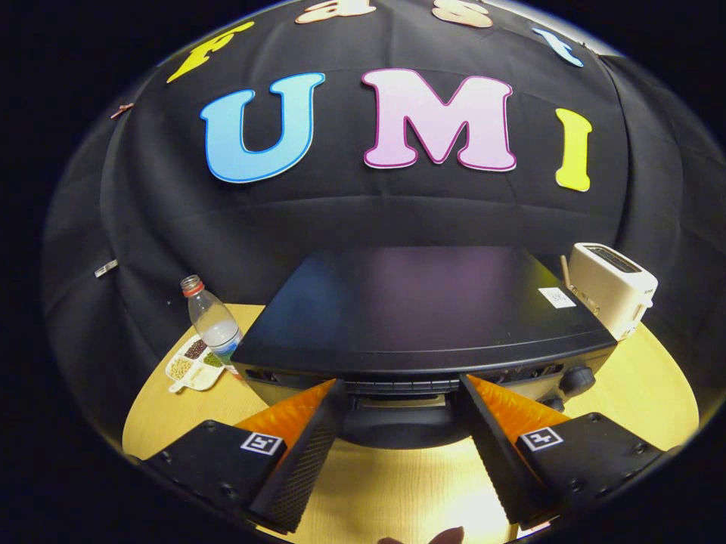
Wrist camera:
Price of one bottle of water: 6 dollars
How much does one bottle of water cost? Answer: One bottle of water costs 6 dollars.
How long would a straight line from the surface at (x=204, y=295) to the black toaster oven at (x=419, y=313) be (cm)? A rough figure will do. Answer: roughly 27 cm
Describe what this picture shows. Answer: A wide-angle view shows a two-fingered gripper in front of a dark oven-like appliance on a light wooden table, with a black cloth backdrop behind it.
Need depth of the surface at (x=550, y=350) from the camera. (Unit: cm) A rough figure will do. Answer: roughly 13 cm
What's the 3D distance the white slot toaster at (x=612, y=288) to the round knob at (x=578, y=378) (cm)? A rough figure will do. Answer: roughly 30 cm
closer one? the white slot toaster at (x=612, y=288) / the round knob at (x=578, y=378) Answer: the round knob
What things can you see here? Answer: I can see a black toaster oven, a white toaster, a clear bottle, a small divided dish of food, colourful letters on a dark cloth, and a gripper's two fingers.
